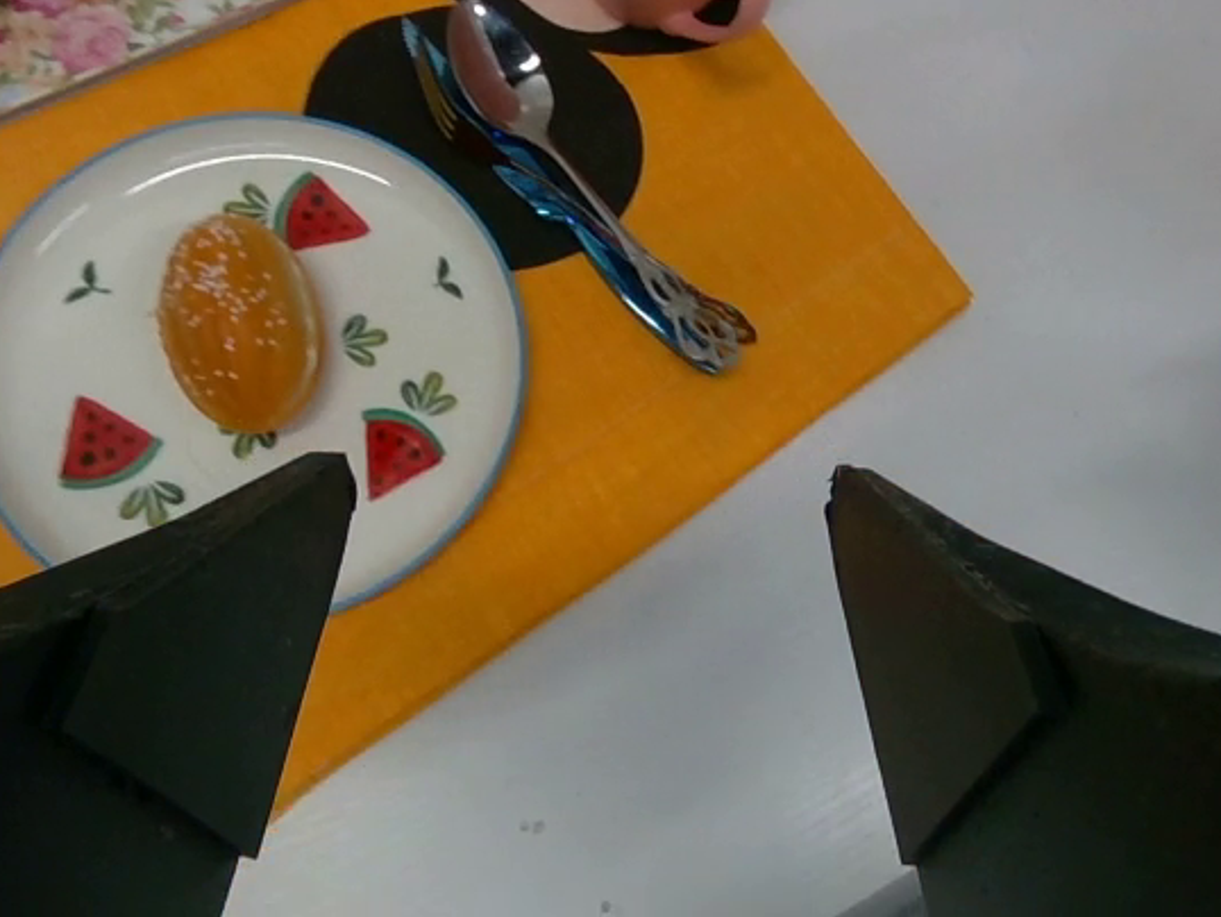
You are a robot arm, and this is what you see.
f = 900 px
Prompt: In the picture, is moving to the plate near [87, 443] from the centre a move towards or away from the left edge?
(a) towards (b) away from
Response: a

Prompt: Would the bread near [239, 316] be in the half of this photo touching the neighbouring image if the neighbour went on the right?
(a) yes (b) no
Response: b

